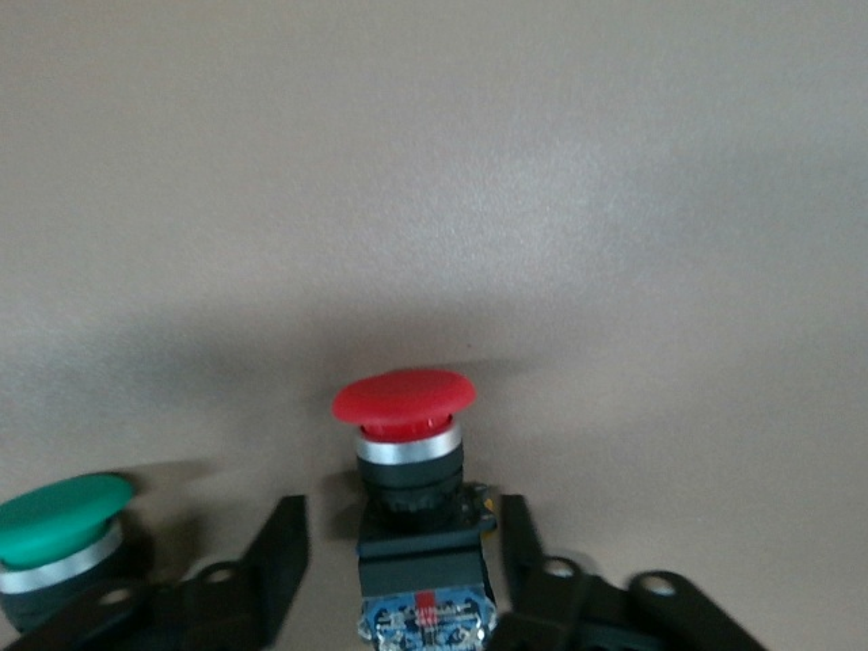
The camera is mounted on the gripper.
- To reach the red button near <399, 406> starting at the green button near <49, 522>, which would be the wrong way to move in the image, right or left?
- left
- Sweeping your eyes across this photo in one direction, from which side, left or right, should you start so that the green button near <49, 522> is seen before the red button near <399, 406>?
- left
